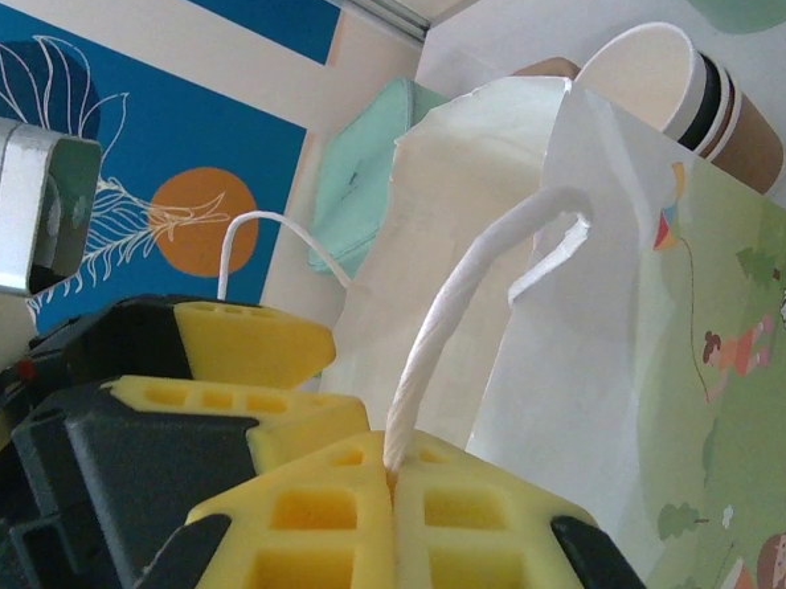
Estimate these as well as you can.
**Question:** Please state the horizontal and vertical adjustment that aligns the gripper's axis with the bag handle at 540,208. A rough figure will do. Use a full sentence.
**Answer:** The alignment correction needed for the bag handle at 540,208 in the gripper frame is 27 millimetres right and 40 millimetres up.

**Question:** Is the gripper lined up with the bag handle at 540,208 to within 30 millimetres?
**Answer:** No

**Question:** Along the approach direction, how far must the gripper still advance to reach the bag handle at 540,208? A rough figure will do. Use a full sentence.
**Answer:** The bag handle at 540,208 lies ahead of the gripper tips, along the gripper axis, by 21 millimetres.

